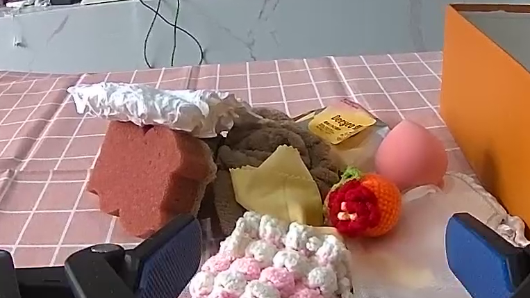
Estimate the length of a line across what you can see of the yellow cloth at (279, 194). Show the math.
Actual span ≈ 4.8 cm
Opposite edges: (248, 210), (313, 179)
Apparent span = √((313 - 248)² + (210 - 179)²) = 72 px
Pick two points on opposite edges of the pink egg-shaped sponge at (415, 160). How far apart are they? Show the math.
Actual span ≈ 5.2 cm
Opposite edges: (384, 137), (442, 181)
Apparent span = √((442 - 384)² + (181 - 137)²) = 73 px
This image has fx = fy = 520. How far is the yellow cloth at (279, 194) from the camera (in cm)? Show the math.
Depth = focal length × actual span / apparent span = 520 × 4.8 / 72 = 34.7 cm
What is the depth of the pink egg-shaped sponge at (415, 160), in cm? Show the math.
Depth = focal length × actual span / apparent span = 520 × 5.2 / 73 = 37.0 cm
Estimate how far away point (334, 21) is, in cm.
163.3
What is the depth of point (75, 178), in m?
0.41
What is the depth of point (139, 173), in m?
0.32
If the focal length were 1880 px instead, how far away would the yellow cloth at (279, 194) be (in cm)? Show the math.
Depth = focal length × actual span / apparent span = 1880 × 4.8 / 72 = 125.3 cm
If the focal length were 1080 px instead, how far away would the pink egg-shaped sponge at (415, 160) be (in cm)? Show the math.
Depth = focal length × actual span / apparent span = 1080 × 5.2 / 73 = 76.9 cm
